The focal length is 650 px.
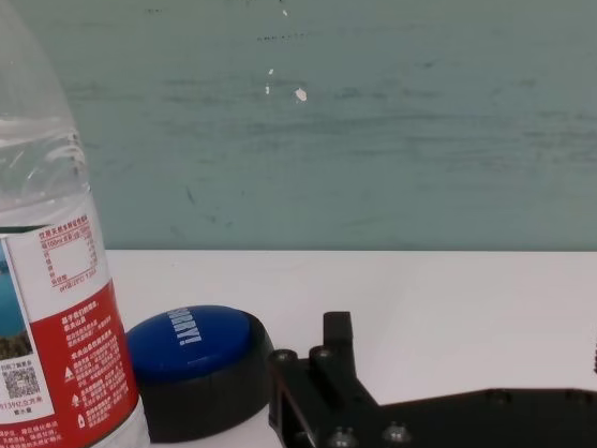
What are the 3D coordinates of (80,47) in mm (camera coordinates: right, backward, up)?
(-172, -526, 140)

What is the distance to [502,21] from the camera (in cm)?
42.8

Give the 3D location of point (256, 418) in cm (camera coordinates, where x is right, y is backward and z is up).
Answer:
(-2.0, -31.2, -9.3)

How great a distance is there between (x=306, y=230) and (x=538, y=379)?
0.24 metres

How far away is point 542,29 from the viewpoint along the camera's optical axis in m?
0.42

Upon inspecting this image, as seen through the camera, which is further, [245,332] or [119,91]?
[119,91]

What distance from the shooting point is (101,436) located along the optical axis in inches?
9.57

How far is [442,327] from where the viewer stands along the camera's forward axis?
379 millimetres

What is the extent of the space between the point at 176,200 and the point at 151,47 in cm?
12.4

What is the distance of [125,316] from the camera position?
443 mm

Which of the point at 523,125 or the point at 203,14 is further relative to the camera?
the point at 203,14

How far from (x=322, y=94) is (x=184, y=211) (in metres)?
0.16

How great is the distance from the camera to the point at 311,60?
47.5 cm

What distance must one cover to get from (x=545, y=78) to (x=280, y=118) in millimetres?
190

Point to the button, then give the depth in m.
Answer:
[191, 342], 0.309 m

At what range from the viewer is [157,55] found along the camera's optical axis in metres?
0.51

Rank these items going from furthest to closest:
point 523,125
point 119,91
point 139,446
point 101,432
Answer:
point 119,91 → point 523,125 → point 139,446 → point 101,432

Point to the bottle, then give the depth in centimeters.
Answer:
(40, 289), 22.1 centimeters

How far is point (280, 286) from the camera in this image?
46.1 centimetres
